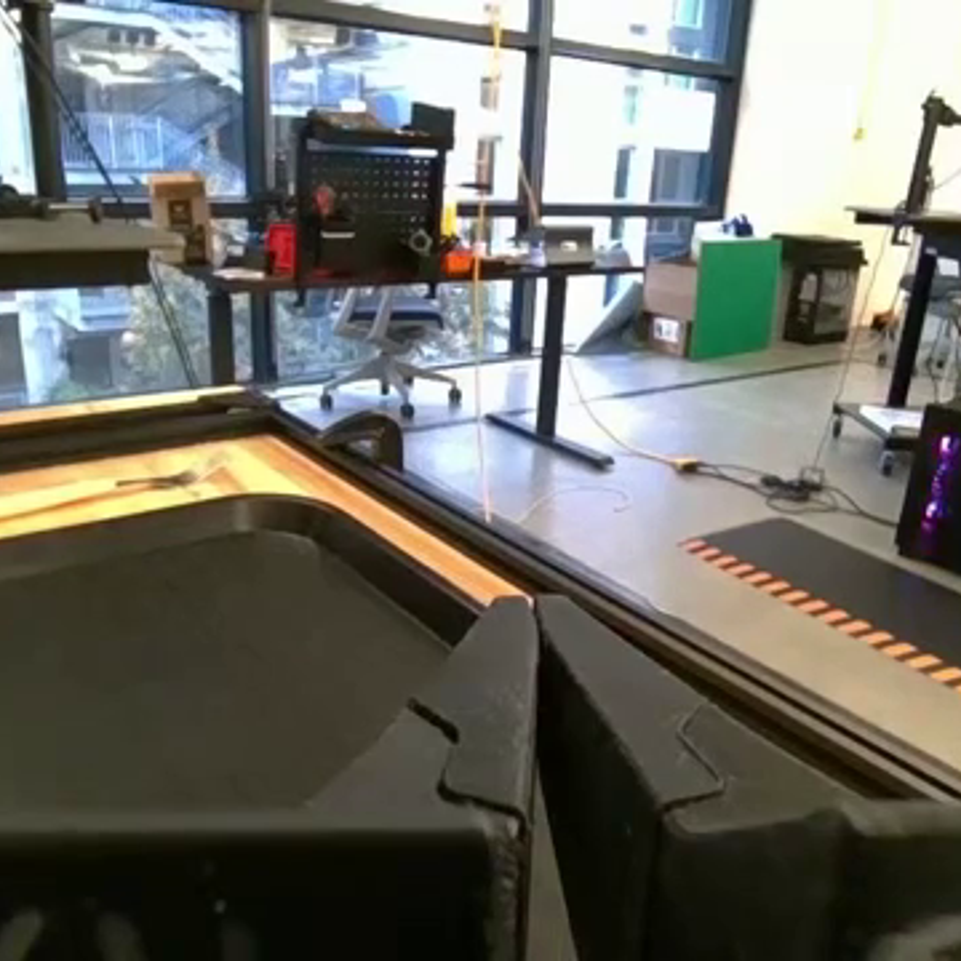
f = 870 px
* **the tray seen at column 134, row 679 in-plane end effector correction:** 6.7 in left, 7.2 in down
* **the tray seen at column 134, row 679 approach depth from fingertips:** 10.5 in
